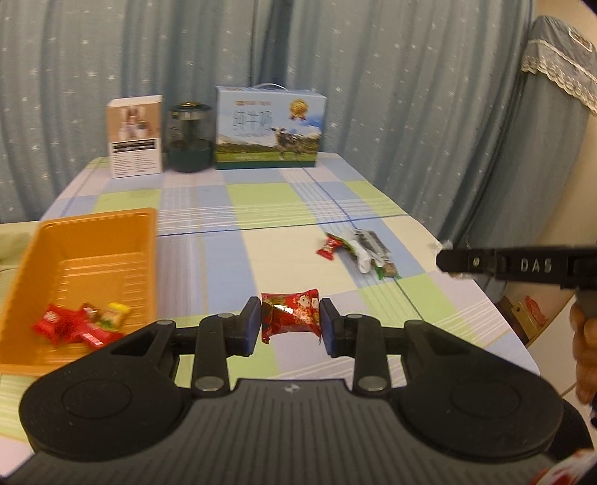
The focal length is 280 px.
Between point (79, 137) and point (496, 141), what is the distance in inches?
71.15

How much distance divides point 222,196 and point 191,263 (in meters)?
0.213

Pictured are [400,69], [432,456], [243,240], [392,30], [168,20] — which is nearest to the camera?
[432,456]

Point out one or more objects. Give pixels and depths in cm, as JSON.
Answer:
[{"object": "dark green jar", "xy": [189, 144], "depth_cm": 62.2}, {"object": "orange basket", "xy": [93, 239], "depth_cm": 35.9}, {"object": "red wrapped snack", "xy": [290, 312], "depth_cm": 14.4}, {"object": "milk carton box", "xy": [269, 129], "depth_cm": 66.7}, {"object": "small white box", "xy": [134, 136], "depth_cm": 55.8}]

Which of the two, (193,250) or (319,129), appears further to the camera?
(319,129)

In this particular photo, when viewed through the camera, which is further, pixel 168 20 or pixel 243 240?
pixel 168 20

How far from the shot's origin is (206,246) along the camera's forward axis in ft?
1.446

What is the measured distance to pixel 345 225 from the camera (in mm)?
543

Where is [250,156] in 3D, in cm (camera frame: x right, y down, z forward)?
(-10.7, -20.4, 69.1)

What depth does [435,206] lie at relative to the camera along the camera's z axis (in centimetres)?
124.8

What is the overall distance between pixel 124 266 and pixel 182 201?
8.07 inches

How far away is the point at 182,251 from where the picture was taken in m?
0.421

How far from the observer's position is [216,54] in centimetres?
64.2

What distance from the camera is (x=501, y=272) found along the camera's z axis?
131 mm

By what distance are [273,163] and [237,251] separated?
35.9cm

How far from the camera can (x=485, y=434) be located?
3.5 centimetres

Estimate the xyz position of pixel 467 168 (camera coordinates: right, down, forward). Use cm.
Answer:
(84.6, -32.7, 112.7)

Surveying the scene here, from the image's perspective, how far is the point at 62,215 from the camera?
0.436 meters
